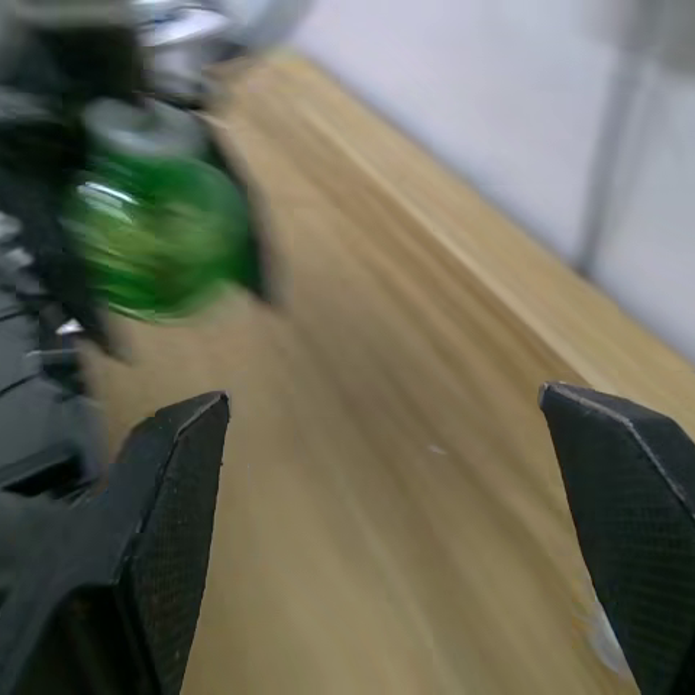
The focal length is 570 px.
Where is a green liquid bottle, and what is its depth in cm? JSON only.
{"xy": [155, 216], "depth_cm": 15.8}
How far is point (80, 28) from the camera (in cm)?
16.6
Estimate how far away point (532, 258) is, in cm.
35.3
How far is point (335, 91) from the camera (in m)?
0.550
